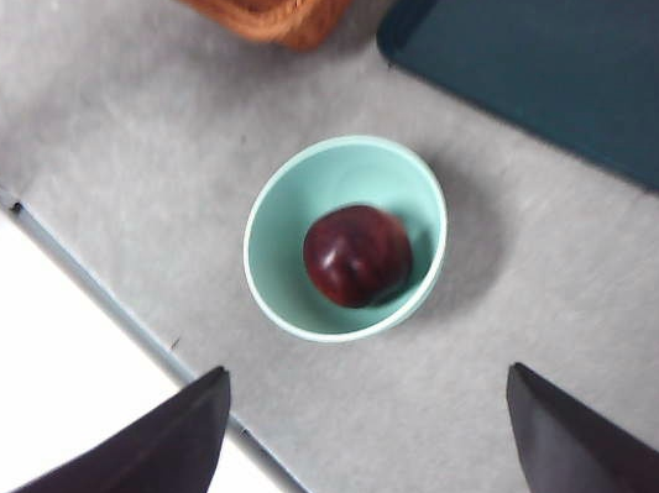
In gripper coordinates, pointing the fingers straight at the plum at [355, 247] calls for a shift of 0.7 centimetres to the left and 3.6 centimetres down.
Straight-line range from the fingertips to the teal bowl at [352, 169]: 22.3 centimetres.
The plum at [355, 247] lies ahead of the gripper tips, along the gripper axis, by 17.5 centimetres.
